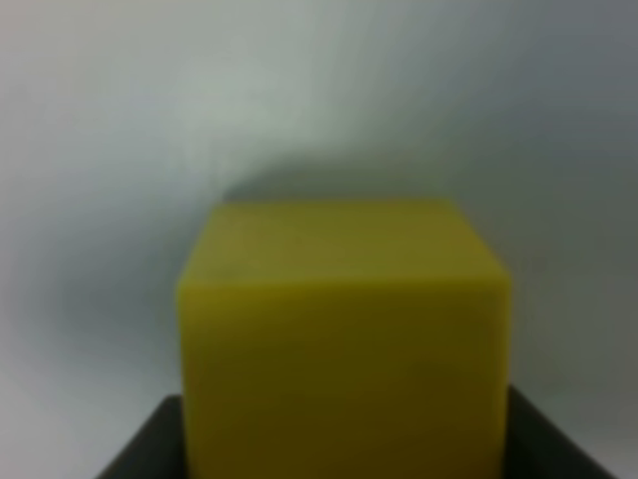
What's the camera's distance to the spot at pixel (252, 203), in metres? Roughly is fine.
0.15 m.
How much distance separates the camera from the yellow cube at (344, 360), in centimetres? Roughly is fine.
10 cm.
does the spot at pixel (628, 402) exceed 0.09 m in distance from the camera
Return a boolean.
True
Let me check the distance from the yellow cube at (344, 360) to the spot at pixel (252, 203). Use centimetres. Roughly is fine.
5 cm.
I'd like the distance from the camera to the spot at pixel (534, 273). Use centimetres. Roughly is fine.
15 cm.
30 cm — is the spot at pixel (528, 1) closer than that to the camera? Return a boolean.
True
